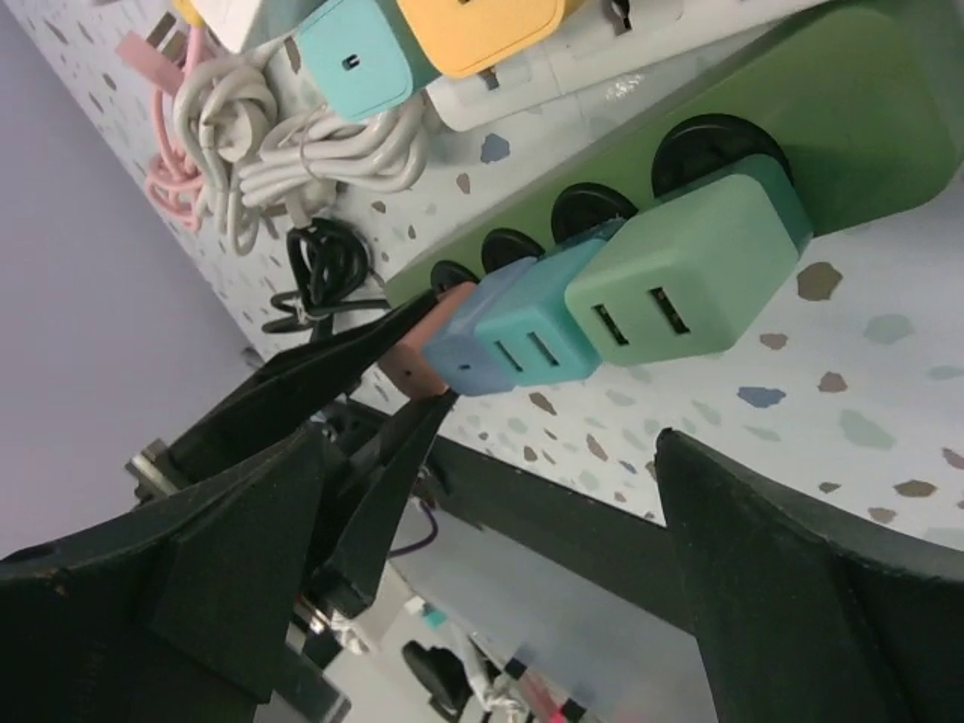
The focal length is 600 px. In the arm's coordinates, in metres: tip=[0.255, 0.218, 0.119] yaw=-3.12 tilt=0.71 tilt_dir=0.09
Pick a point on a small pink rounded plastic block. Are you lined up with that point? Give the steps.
Small pink rounded plastic block: pixel (402, 365)
Where the gripper would land if lowered straight down: (564, 366)
Offset right in the picture ≈ -0.073 m
Offset up in the picture ≈ -0.061 m
Picture right, in the arm's axes = (cos(yaw), sin(yaw)) = (cos(-3.12), sin(-3.12)) = (-1.000, -0.022)
Picture up, in the arm's axes = (-sin(yaw), cos(yaw)) = (0.022, -1.000)
Move = offset right × picture right + offset up × picture up = -0.073 × (-1.000, -0.022) + (-0.061) × (0.022, -1.000) = (0.072, 0.063) m
Target = tip + move = (0.255, 0.218) + (0.072, 0.063) = (0.327, 0.281) m
Distance to move = √(0.072² + 0.063²) = 0.096 m
Lined up (within 0.02 m)? 0.096 ≥ 0.02, so no
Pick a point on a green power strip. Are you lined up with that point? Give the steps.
Green power strip: pixel (851, 83)
Where the gripper would land if lowered straight down: (564, 366)
Offset right in the picture ≈ 0.029 m
Offset up in the picture ≈ 0.071 m
Picture right, in the arm's axes = (cos(yaw), sin(yaw)) = (cos(-3.12), sin(-3.12)) = (-1.000, -0.022)
Picture up, in the arm's axes = (-sin(yaw), cos(yaw)) = (0.022, -1.000)
Move = offset right × picture right + offset up × picture up = 0.029 × (-1.000, -0.022) + 0.071 × (0.022, -1.000) = (-0.027, -0.072) m
Target = tip + move = (0.255, 0.218) + (-0.027, -0.072) = (0.228, 0.146) m
Distance to move = √((-0.027)² + (-0.072)²) = 0.077 m
Lined up (within 0.02 m)? 0.077 ≥ 0.02, so no
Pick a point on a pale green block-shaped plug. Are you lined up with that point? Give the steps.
Pale green block-shaped plug: pixel (678, 285)
Where the gripper would land if lowered straight down: (564, 366)
Offset right in the picture ≈ 0.023 m
Offset up in the picture ≈ 0.046 m
Picture right, in the arm's axes = (cos(yaw), sin(yaw)) = (cos(-3.12), sin(-3.12)) = (-1.000, -0.022)
Picture up, in the arm's axes = (-sin(yaw), cos(yaw)) = (0.022, -1.000)
Move = offset right × picture right + offset up × picture up = 0.023 × (-1.000, -0.022) + 0.046 × (0.022, -1.000) = (-0.022, -0.047) m
Target = tip + move = (0.255, 0.218) + (-0.022, -0.047) = (0.233, 0.171) m
Distance to move = √((-0.022)² + (-0.047)²) = 0.052 m
Lined up (within 0.02 m)? 0.052 ≥ 0.02, so no
